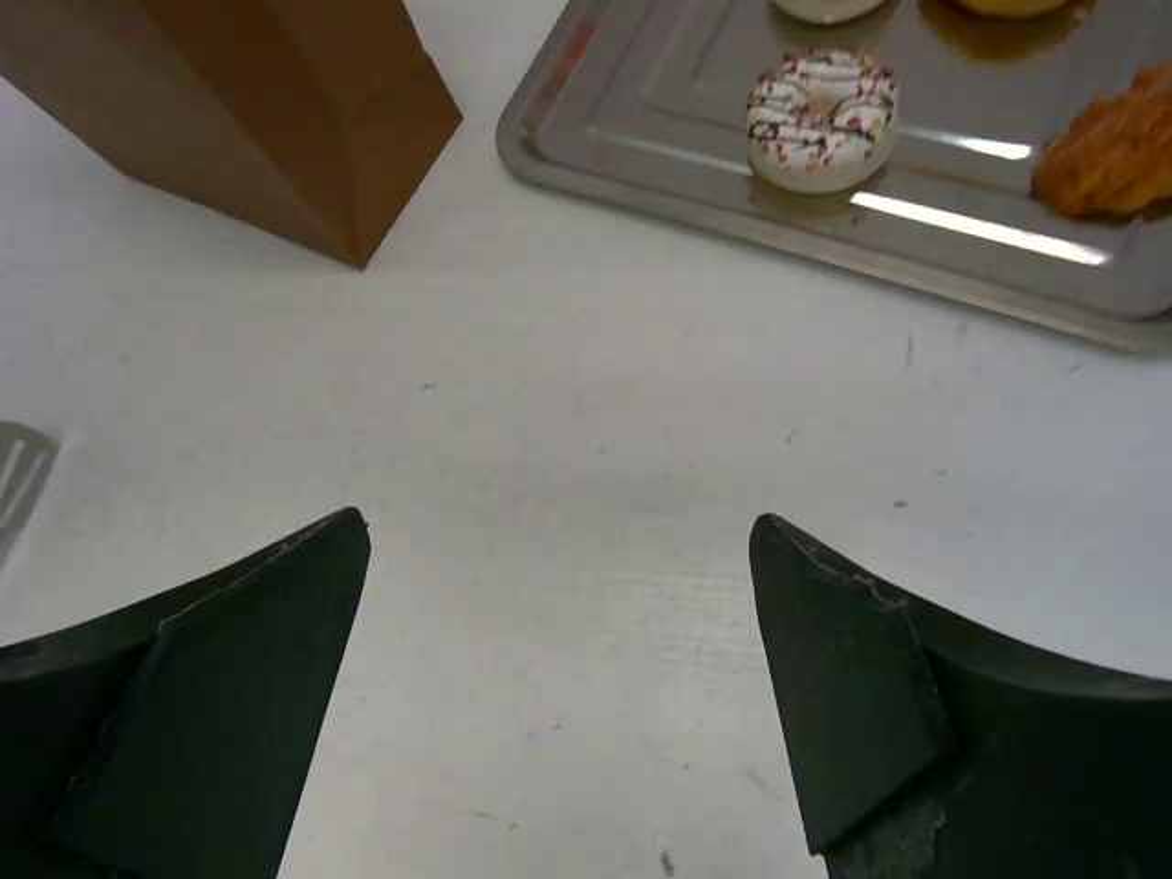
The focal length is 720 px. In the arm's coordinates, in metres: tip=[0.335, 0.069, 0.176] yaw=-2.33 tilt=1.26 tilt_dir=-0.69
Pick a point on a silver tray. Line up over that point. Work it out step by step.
Silver tray: at (625, 114)
Where the gripper would land: (661, 628)
Error right in the picture ≈ -0.010 m
Error up in the picture ≈ 0.269 m
Picture right, in the arm's axes = (cos(yaw), sin(yaw)) = (cos(-2.33), sin(-2.33)) = (-0.688, -0.725)
Picture up, in the arm's axes = (-sin(yaw), cos(yaw)) = (0.725, -0.688)
Move = error right × picture right + error up × picture up = -0.010 × (-0.688, -0.725) + 0.269 × (0.725, -0.688) = (0.202, -0.178) m
Target = tip + move = (0.335, 0.069) + (0.202, -0.178) = (0.537, -0.109) m
Distance to move = √(0.202² + (-0.178)²) = 0.269 m
Lined up before the move (within 0.02 m)? 0.269 ≥ 0.02, so no
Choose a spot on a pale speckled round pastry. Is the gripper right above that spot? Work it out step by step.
Pale speckled round pastry: at (824, 110)
Where the gripper would land: (661, 628)
Error right in the picture ≈ 0.086 m
Error up in the picture ≈ 0.223 m
Picture right, in the arm's axes = (cos(yaw), sin(yaw)) = (cos(-2.33), sin(-2.33)) = (-0.688, -0.725)
Picture up, in the arm's axes = (-sin(yaw), cos(yaw)) = (0.725, -0.688)
Move = error right × picture right + error up × picture up = 0.086 × (-0.688, -0.725) + 0.223 × (0.725, -0.688) = (0.103, -0.216) m
Target = tip + move = (0.335, 0.069) + (0.103, -0.216) = (0.438, -0.147) m
Distance to move = √(0.103² + (-0.216)²) = 0.239 m
Lined up (within 0.02 m)? 0.239 ≥ 0.02, so no
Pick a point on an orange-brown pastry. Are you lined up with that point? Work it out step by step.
Orange-brown pastry: at (1108, 165)
Where the gripper would land: (661, 628)
Error right in the picture ≈ 0.196 m
Error up in the picture ≈ 0.181 m
Picture right, in the arm's axes = (cos(yaw), sin(yaw)) = (cos(-2.33), sin(-2.33)) = (-0.688, -0.725)
Picture up, in the arm's axes = (-sin(yaw), cos(yaw)) = (0.725, -0.688)
Move = error right × picture right + error up × picture up = 0.196 × (-0.688, -0.725) + 0.181 × (0.725, -0.688) = (-0.004, -0.267) m
Target = tip + move = (0.335, 0.069) + (-0.004, -0.267) = (0.331, -0.198) m
Distance to move = √((-0.004)² + (-0.267)²) = 0.267 m
Lined up (within 0.02 m)? 0.267 ≥ 0.02, so no
